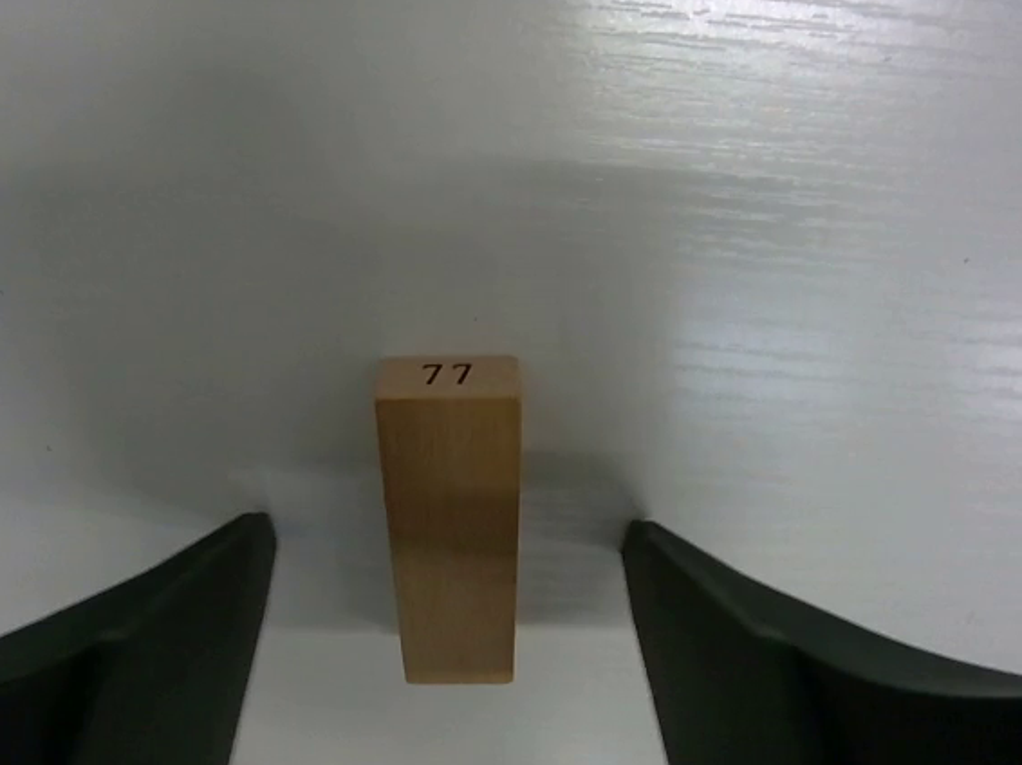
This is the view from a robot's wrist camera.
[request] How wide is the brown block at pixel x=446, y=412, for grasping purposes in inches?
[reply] approximately 0.9 in
